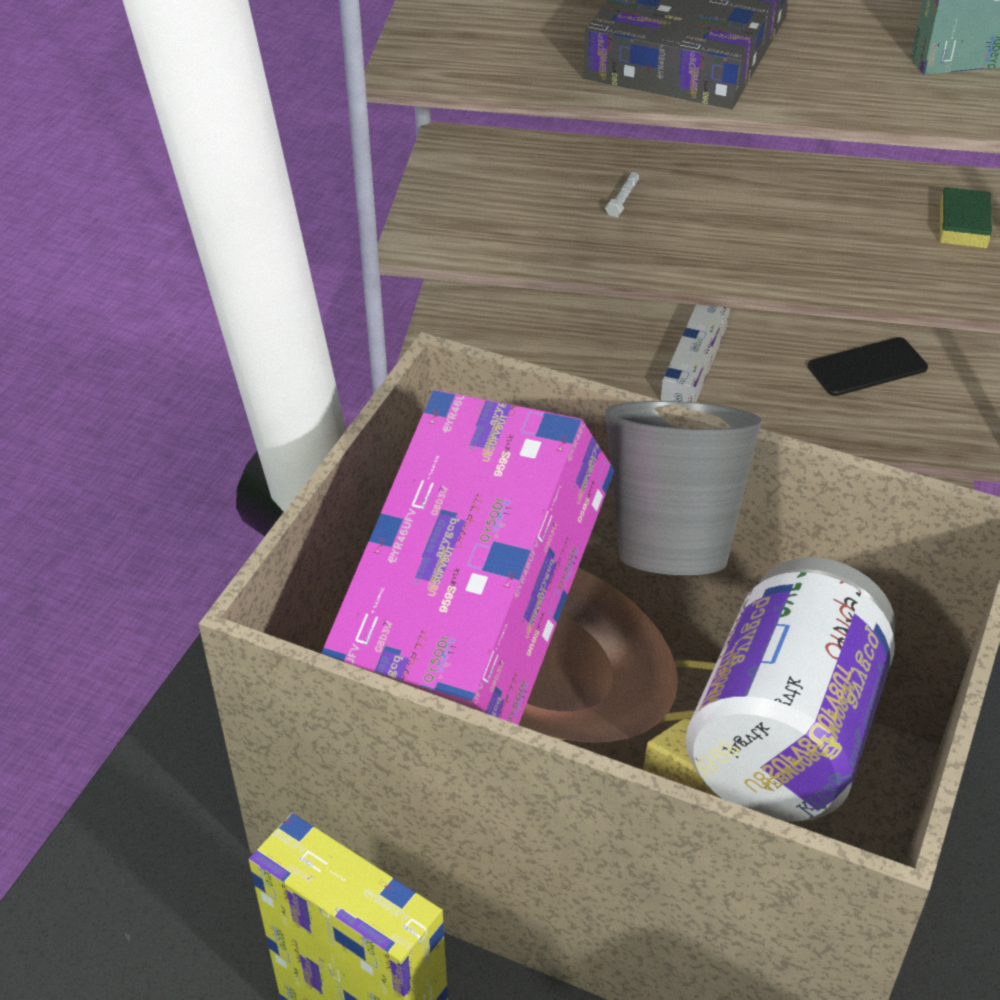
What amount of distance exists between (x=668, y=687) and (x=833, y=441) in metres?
1.08

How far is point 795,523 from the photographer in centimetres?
91.7

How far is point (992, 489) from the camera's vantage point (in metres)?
2.18

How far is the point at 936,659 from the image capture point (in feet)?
3.10

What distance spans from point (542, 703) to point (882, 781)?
0.846 feet

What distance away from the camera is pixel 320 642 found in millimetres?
927

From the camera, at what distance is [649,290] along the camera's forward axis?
5.727ft

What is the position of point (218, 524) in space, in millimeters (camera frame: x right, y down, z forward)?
(-395, 34, 2140)

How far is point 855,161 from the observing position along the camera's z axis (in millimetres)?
1930

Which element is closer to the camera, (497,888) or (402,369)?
(497,888)

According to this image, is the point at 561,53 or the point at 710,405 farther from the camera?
the point at 561,53

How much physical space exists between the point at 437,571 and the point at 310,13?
2.63m

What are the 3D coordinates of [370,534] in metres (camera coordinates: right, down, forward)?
(-0.081, 0.022, 0.952)

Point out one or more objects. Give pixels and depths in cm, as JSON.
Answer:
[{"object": "jar", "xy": [795, 691], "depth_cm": 75.8}]

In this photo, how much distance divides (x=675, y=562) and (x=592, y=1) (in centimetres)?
108.9

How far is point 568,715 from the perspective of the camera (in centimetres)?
85.3

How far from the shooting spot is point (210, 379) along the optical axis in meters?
2.36

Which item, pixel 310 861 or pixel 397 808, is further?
pixel 397 808
